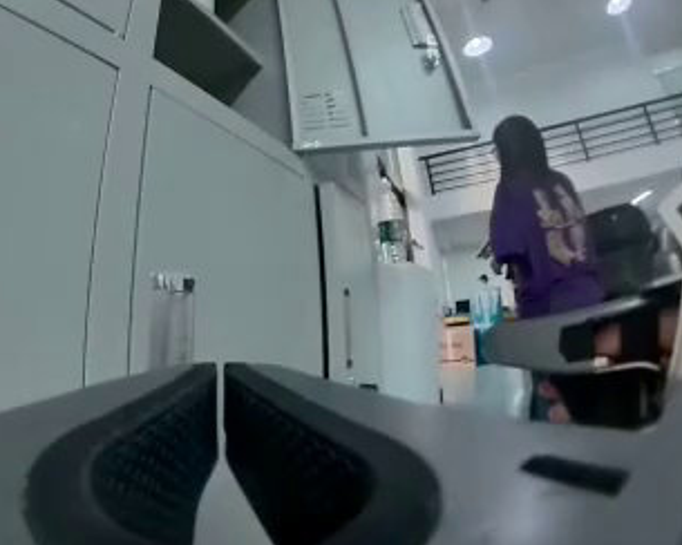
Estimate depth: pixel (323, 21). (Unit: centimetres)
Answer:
46.6
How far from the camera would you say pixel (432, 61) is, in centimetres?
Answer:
46.8
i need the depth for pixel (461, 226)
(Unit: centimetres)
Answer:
598.9
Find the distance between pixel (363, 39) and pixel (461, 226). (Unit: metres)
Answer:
5.894
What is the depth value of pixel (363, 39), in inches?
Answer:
18.2
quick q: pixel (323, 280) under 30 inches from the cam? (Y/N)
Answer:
Y
